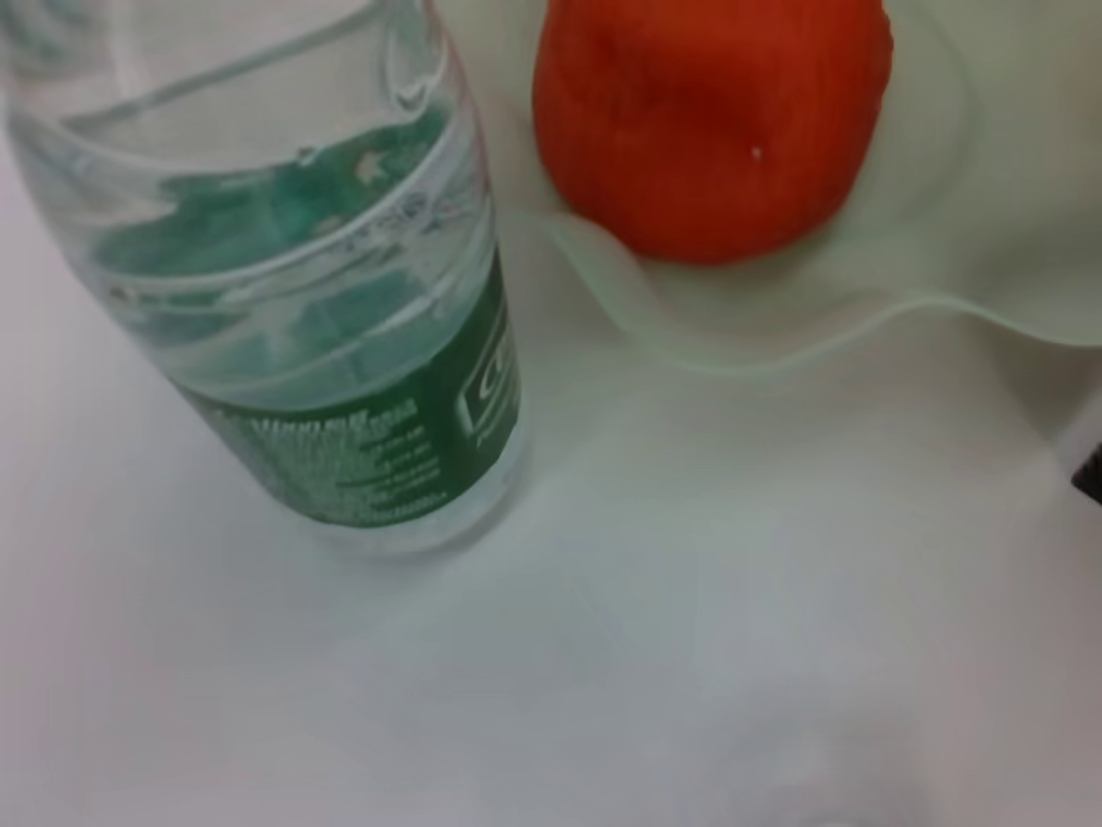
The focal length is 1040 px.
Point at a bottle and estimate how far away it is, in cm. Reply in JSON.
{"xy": [253, 173], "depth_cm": 12.0}
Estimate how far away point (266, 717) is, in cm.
21.5
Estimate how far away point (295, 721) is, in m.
0.21
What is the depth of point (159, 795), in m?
0.21
